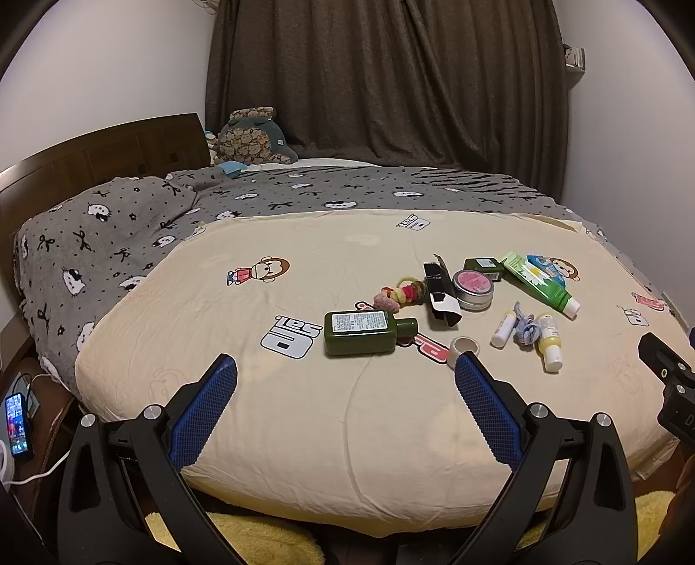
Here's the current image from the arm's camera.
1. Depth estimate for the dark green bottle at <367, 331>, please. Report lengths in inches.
11.2
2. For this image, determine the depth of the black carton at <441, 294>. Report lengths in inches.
12.9
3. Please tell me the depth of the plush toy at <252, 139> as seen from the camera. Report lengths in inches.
57.8
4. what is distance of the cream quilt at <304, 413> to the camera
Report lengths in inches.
9.3
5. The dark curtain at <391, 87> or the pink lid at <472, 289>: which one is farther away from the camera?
dark curtain
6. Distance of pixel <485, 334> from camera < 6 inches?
no
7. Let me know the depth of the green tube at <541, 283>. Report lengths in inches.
13.8
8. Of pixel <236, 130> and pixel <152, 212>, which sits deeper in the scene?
pixel <236, 130>
